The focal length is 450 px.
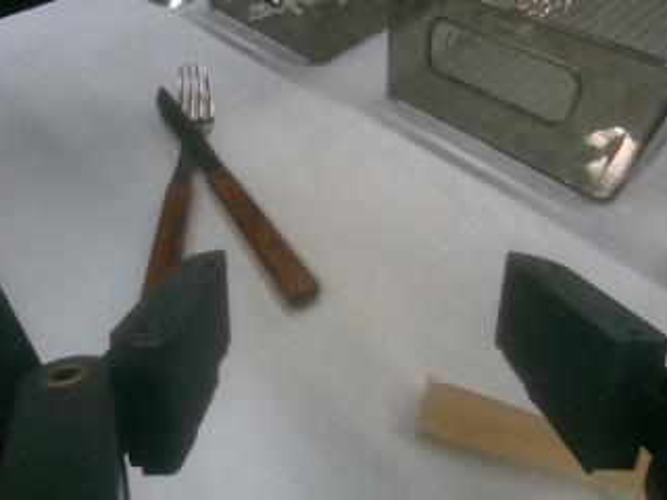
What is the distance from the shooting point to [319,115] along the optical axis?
0.949 ft

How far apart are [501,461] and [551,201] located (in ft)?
0.44

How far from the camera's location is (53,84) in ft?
1.08

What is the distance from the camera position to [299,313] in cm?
20.3

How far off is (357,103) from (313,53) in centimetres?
5.8

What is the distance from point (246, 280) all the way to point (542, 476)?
0.468 ft

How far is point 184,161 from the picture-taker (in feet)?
0.85

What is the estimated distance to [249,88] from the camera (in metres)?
0.31

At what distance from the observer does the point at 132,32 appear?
37.0 cm

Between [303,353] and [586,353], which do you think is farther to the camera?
[303,353]

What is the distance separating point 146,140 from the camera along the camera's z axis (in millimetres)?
283

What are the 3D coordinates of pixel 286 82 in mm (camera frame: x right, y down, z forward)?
(-33, -117, 314)

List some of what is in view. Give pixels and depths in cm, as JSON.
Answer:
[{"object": "fork", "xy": [178, 178], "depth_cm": 24.8}, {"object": "knife", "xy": [236, 198], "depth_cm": 23.3}]

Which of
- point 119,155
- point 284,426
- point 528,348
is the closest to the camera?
point 528,348

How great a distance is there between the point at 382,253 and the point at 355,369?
0.06m

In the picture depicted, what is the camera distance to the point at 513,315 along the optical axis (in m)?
0.10

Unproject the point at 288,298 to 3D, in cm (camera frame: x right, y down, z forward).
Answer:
(-2.0, 2.2, 20.1)

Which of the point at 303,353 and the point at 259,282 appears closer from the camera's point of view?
the point at 303,353
